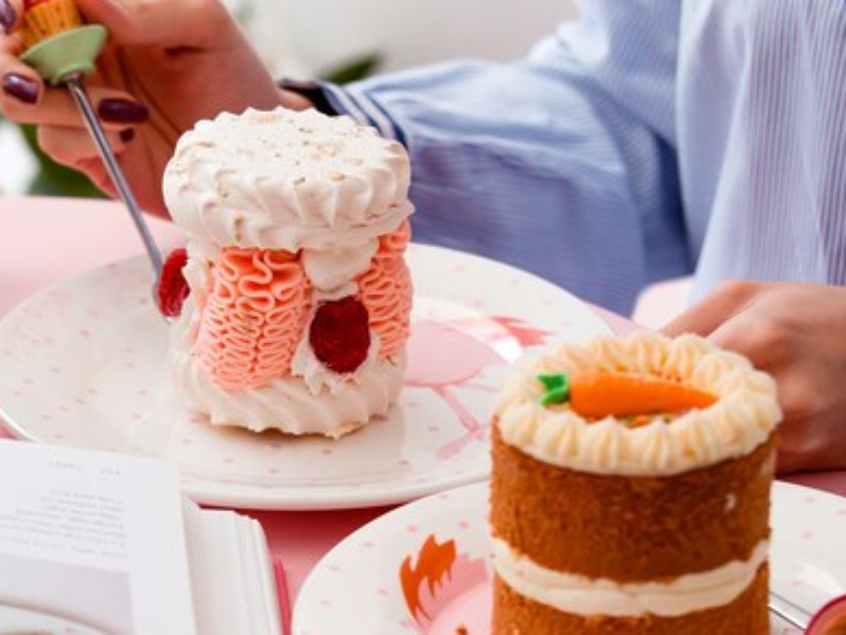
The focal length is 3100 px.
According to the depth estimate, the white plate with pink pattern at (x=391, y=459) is 40.5 inches from the camera.
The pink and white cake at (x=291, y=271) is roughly 3.1 inches across.
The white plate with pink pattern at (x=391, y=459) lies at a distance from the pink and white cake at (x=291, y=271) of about 2.9 inches.
